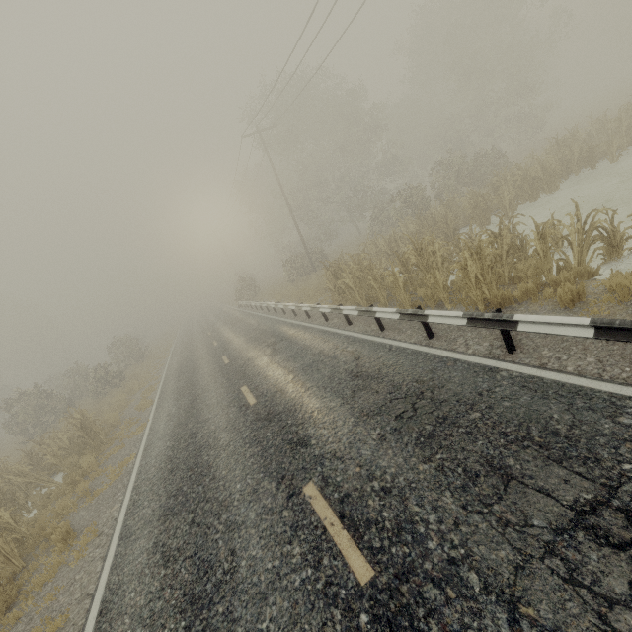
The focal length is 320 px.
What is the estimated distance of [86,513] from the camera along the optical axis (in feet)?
27.5

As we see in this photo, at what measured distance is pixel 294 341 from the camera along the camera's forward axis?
12133 mm

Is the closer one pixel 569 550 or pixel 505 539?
pixel 569 550

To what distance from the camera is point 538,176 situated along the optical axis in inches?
545

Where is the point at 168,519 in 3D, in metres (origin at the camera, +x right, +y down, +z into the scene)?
(-2.75, 3.80, 5.89)

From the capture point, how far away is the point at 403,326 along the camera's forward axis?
8984mm

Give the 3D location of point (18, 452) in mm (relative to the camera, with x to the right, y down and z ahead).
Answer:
(-19227, 8832, 20406)

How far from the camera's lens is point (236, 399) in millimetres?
9508

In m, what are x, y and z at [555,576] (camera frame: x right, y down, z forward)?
(1.93, 2.10, 2.54)

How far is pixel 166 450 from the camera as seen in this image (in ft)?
29.0

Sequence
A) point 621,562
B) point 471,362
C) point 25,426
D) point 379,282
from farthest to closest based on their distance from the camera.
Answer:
point 25,426 > point 379,282 > point 471,362 > point 621,562

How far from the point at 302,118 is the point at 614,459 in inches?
1315

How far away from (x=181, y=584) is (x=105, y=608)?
5.06ft

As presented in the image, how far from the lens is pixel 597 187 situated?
518 inches

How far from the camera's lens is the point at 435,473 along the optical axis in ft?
12.9

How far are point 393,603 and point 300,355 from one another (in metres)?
7.65

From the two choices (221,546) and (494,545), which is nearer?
(494,545)

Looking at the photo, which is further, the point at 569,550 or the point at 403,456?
the point at 403,456

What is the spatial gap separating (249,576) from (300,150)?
32.9 metres

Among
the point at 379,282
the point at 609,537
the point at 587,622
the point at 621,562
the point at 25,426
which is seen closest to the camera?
the point at 587,622
